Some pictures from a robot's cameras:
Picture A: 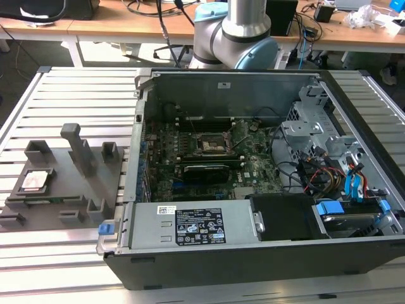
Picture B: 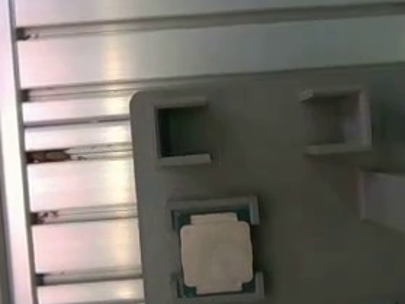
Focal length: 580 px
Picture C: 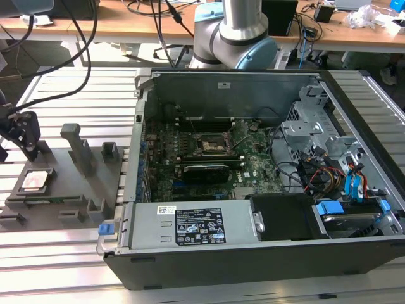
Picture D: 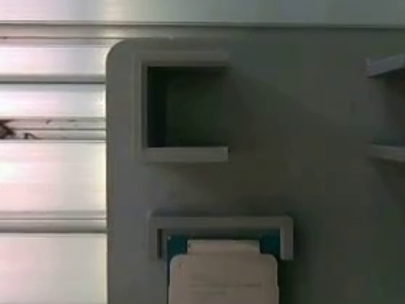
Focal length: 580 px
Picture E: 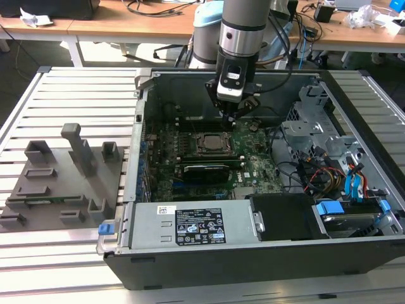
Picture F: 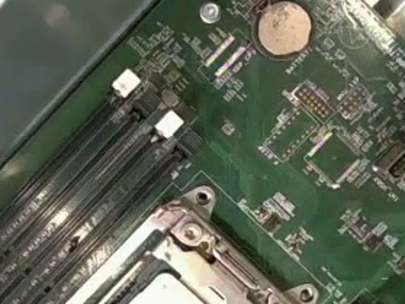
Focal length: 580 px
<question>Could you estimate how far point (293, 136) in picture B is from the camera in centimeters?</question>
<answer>approximately 36.6 centimetres</answer>
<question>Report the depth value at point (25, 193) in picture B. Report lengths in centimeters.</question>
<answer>approximately 37.2 centimetres</answer>
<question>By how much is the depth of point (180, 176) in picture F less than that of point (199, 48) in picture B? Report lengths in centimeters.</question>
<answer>14.7 centimetres</answer>
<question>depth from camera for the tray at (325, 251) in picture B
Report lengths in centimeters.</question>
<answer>approximately 36.9 centimetres</answer>
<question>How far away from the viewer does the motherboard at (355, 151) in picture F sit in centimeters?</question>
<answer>approximately 22.3 centimetres</answer>
